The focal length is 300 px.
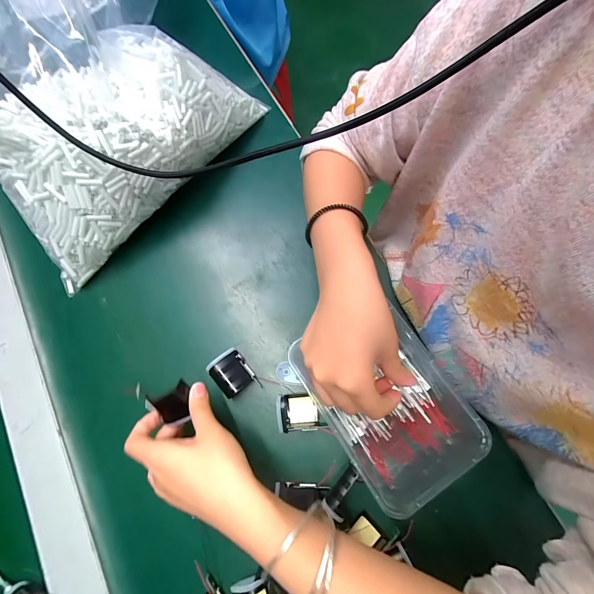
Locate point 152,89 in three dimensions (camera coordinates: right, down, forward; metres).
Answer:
(-0.147, -0.210, 0.306)

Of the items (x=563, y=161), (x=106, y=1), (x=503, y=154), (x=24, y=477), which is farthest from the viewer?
(x=106, y=1)

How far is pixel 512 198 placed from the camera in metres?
0.195

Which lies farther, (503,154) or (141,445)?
(141,445)

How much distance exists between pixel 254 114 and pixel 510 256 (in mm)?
352

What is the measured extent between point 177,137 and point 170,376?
10.06 inches

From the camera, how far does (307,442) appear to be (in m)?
0.314

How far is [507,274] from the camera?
0.211 meters

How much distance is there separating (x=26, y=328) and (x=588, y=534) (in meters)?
0.527

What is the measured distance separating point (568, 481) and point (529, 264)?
0.157m

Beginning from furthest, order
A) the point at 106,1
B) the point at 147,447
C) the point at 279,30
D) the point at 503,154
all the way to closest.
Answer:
the point at 279,30 > the point at 106,1 > the point at 147,447 > the point at 503,154

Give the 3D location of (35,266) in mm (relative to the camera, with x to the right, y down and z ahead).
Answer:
(-306, -36, 353)

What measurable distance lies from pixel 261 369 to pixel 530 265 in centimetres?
25.4

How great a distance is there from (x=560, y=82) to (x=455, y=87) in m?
0.057

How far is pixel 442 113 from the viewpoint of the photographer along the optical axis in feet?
0.704

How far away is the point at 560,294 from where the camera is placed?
0.176 meters

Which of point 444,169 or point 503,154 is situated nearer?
point 503,154

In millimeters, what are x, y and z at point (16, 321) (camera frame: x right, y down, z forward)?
(-320, 28, 345)

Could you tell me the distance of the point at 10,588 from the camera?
0.889 feet

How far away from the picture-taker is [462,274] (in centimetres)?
24.9

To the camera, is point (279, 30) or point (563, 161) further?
point (279, 30)

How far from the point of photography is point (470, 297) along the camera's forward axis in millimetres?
250

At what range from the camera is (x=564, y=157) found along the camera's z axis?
163 mm
